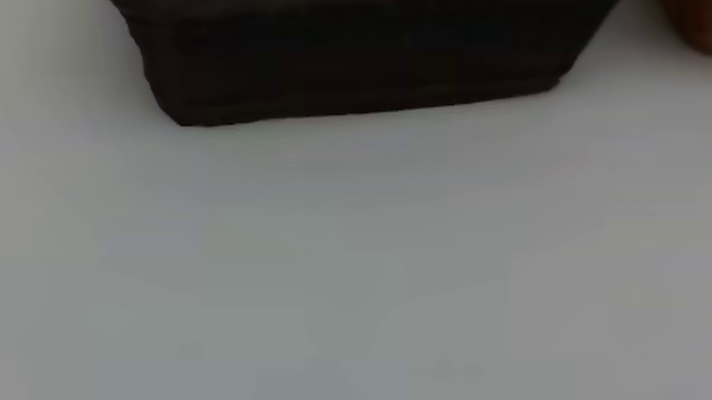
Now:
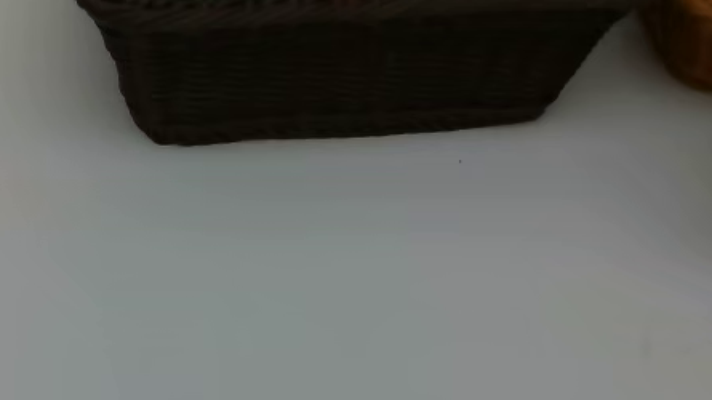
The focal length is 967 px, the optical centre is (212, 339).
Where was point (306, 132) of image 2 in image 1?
[326, 110]
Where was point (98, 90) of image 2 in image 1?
[124, 76]
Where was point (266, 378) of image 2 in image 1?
[292, 348]
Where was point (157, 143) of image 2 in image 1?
[180, 124]
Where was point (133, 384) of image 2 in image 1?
[166, 357]
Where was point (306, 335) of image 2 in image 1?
[330, 306]
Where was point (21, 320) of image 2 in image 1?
[58, 299]
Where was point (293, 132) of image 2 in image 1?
[313, 110]
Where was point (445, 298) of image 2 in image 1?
[464, 267]
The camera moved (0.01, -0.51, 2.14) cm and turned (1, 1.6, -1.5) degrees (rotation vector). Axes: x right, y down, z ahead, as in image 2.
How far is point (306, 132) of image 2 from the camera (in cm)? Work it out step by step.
Match in image 1: (326, 110)
Lens distortion: small
With the camera's turn undone = (326, 110) rotated by (-1, -1.6, 1.5) degrees = (304, 131)
Shift in x = 304 - 306 = -2 px, too small to triangulate
Depth by eye ~ 53.2 cm
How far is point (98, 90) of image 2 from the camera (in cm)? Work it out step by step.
Match in image 1: (124, 76)
Lens distortion: small
With the camera's turn undone = (124, 76) rotated by (-1, -1.6, 1.5) degrees = (104, 91)
Shift in x = 104 - 98 = 6 px, too small to triangulate
Depth by eye ~ 55.1 cm
